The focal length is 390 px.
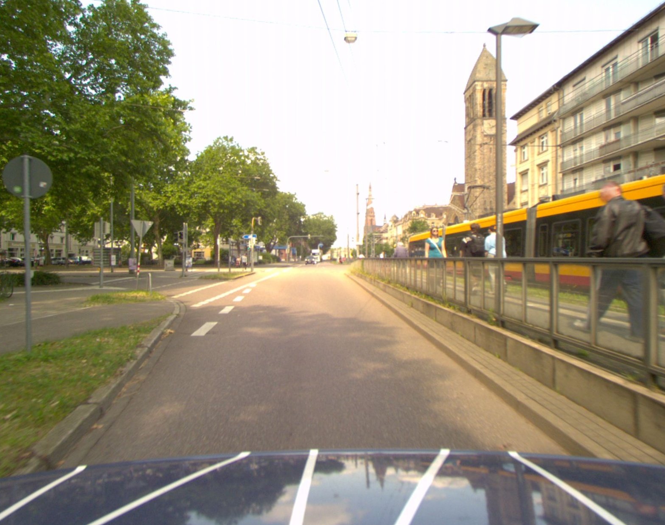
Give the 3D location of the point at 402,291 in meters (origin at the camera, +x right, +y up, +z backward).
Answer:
(2.00, -0.84, -11.47)

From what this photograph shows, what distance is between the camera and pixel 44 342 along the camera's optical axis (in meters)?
6.95

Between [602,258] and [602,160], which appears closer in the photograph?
[602,258]

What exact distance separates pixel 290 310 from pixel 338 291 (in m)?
5.73

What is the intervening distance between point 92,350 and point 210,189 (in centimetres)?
4483

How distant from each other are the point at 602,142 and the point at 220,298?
117 feet

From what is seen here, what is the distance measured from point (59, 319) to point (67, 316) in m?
0.33

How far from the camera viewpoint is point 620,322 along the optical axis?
176 inches

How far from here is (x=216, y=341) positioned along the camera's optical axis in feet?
24.2

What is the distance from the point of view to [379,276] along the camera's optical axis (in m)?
16.1

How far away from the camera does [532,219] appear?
51.0 ft

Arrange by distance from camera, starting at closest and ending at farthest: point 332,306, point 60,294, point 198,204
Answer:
point 332,306 → point 60,294 → point 198,204

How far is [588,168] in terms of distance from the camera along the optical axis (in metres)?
36.1

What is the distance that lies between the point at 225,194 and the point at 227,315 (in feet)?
130

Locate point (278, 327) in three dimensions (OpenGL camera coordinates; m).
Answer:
(-1.28, -1.49, -8.89)

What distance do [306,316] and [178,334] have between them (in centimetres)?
349

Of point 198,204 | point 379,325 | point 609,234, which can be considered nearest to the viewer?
point 609,234

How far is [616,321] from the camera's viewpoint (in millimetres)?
4487

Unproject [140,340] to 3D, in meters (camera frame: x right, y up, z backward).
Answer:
(-3.57, -1.44, -6.99)

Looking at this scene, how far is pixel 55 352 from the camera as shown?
606 cm

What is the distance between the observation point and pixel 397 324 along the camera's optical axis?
29.5 feet

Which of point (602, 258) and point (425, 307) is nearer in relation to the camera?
point (602, 258)

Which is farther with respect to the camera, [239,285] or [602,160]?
[602,160]
